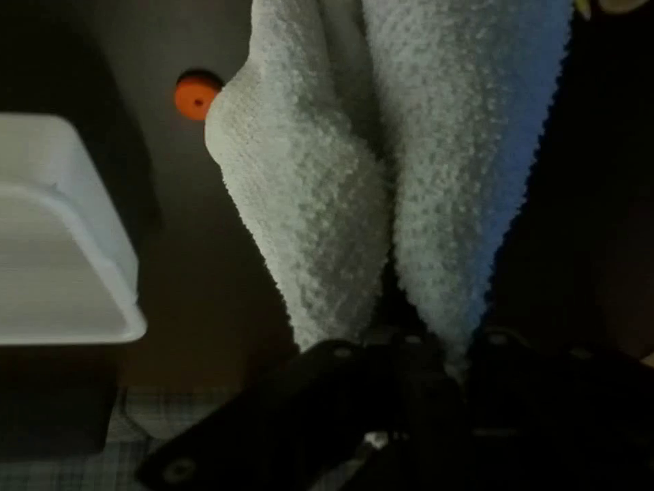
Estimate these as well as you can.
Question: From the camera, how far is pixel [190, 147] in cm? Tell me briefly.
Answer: The range from the camera to pixel [190, 147] is 43.6cm.

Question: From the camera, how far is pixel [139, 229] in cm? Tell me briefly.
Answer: The range from the camera to pixel [139, 229] is 52.7cm.

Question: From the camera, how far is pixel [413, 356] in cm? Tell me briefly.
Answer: The range from the camera to pixel [413, 356] is 11.8cm.

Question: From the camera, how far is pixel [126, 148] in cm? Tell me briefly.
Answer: The range from the camera to pixel [126, 148] is 43.8cm.

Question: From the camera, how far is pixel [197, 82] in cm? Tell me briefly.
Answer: The range from the camera to pixel [197, 82] is 37.4cm.

